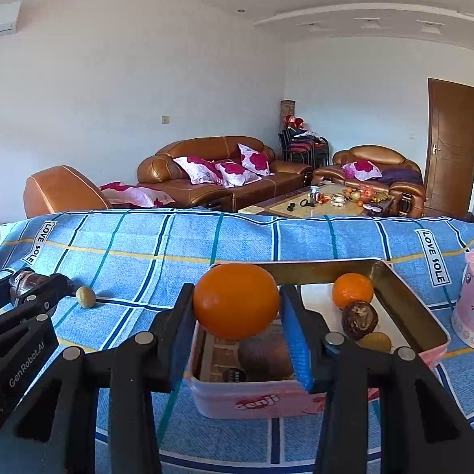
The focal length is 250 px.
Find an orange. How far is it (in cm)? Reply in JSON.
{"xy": [237, 296], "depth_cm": 10.3}
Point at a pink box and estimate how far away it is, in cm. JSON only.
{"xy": [277, 397], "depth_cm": 12.6}
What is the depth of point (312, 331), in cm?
8.2
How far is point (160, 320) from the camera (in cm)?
9.1
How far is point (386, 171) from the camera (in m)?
2.874
